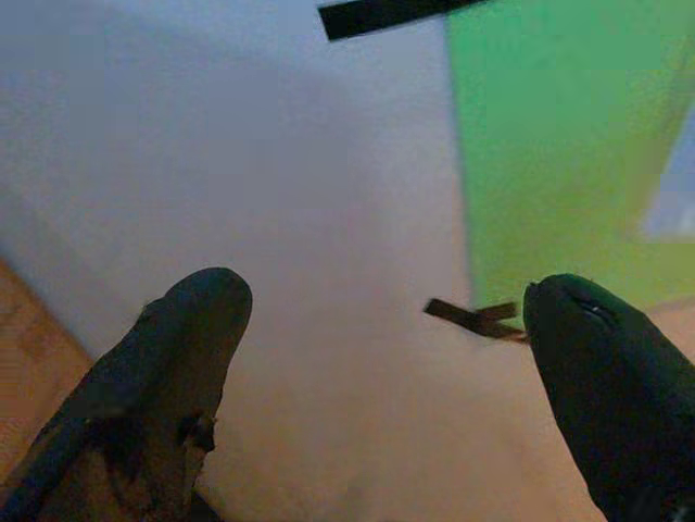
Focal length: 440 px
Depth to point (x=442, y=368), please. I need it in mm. 378 millimeters
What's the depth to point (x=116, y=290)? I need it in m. 0.308 meters
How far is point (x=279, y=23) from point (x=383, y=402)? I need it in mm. 313 millimeters
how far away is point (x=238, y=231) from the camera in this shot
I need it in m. 0.289 meters
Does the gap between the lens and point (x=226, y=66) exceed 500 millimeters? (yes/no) no
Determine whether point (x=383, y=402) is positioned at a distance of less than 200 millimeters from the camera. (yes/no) no
